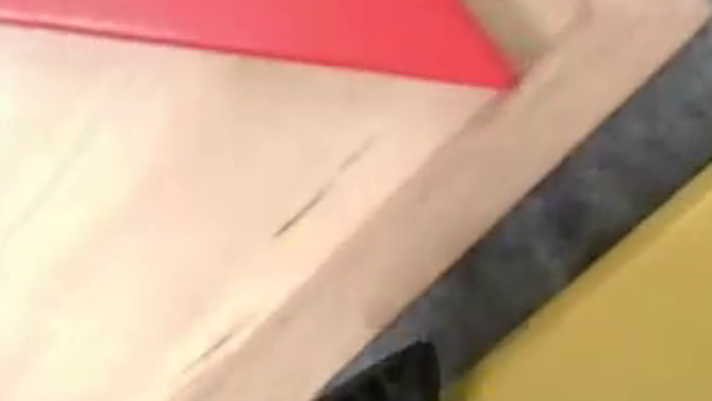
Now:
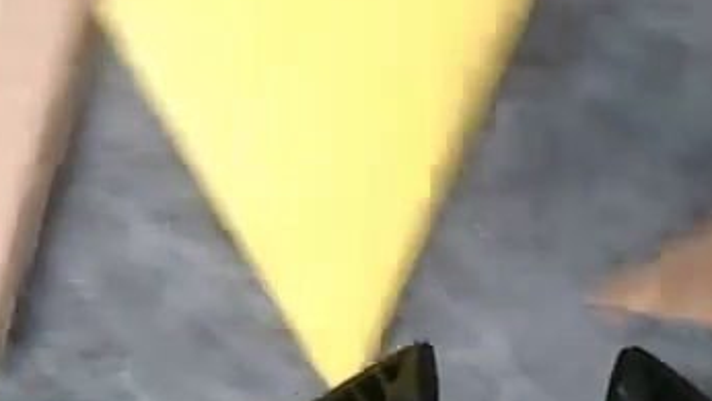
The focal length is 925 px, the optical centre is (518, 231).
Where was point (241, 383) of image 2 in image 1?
out of view
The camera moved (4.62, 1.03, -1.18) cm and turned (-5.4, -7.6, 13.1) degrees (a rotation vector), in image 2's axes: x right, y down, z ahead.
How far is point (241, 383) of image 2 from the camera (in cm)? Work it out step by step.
In image 1: out of view, so can't triangulate
Depth by eye ≈ 15.3 cm
